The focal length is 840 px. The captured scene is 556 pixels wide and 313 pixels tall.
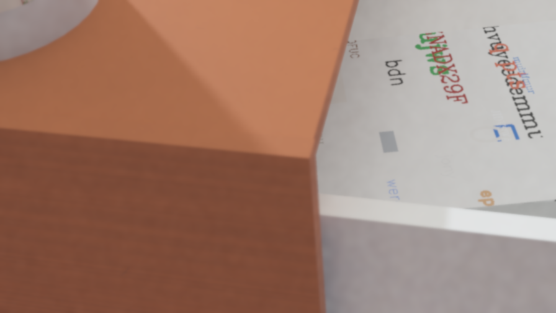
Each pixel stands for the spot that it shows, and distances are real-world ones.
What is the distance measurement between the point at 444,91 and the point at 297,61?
0.17 metres

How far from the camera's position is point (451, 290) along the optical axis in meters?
0.24

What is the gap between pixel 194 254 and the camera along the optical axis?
0.24m

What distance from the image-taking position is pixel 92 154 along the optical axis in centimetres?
21.7

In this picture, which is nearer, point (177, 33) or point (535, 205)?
point (177, 33)

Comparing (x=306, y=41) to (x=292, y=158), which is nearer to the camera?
(x=292, y=158)

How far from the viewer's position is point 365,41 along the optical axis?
0.42 metres

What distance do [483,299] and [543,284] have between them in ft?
0.06

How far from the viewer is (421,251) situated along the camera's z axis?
0.764ft

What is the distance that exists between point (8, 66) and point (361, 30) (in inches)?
10.37

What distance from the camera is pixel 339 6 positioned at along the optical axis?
24.8 centimetres

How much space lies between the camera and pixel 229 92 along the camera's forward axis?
0.22 meters

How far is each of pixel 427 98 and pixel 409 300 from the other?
0.15 meters

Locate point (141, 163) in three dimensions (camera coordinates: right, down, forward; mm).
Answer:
(-35, 2, 215)

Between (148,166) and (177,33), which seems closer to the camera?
(148,166)

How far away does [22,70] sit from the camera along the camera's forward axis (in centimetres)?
23.7

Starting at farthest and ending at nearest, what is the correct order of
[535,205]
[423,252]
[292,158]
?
[535,205]
[423,252]
[292,158]

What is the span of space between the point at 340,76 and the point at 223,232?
0.619 feet

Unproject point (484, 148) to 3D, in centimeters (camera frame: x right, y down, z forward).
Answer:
(8.8, -0.3, 35.7)

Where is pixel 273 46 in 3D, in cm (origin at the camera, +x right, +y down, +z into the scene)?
(-0.1, -3.1, 23.6)

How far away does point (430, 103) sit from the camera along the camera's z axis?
1.250 ft

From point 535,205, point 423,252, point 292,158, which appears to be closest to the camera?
point 292,158

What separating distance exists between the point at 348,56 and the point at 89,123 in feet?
0.71
